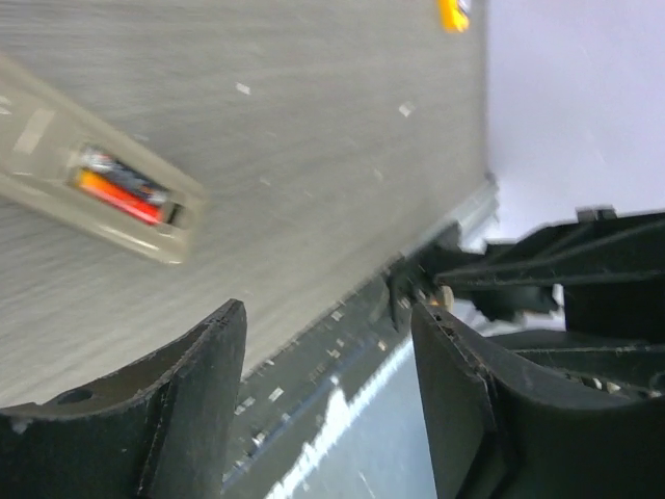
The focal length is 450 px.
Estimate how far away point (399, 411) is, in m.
0.55
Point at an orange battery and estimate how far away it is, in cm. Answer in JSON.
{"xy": [92, 182], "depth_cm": 19.5}
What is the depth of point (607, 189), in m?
0.69
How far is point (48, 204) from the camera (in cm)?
18.5
